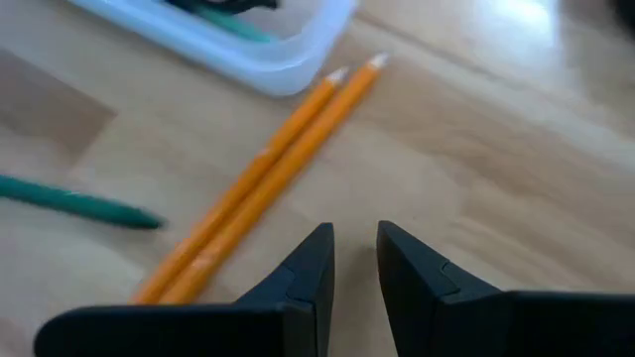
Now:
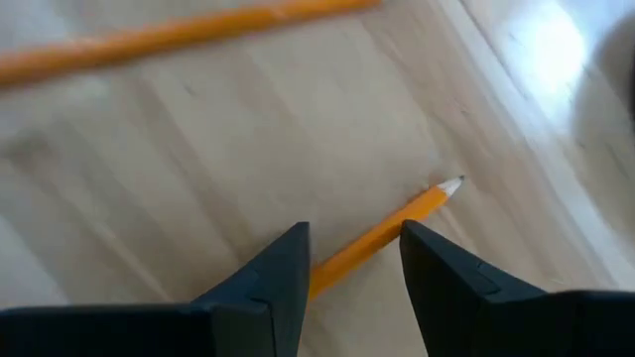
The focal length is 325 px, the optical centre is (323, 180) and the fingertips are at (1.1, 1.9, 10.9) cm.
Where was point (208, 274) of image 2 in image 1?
out of view
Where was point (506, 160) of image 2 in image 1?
[526, 153]
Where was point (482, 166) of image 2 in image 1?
[504, 171]
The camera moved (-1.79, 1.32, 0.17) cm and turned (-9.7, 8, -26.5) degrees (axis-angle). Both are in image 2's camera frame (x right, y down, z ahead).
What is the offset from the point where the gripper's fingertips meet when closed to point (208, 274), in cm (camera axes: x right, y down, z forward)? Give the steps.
Match in image 1: out of view, so can't triangulate
Depth ≈ 10.6 cm
Right of the camera = (x − centre x) × depth / focal length = (208 − 323) × 10.6 / 325 = -3.8 cm
Down from the camera = (y − centre y) × depth / focal length = (274 − 180) × 10.6 / 325 = 3.1 cm
From the fingertips = (right, down, depth) − fingertips = (-3.8, 3.1, 10.6) − (1.1, 1.9, 10.9) = (-4.9, 1.2, -0.3) cm
Between the fingers? maybe
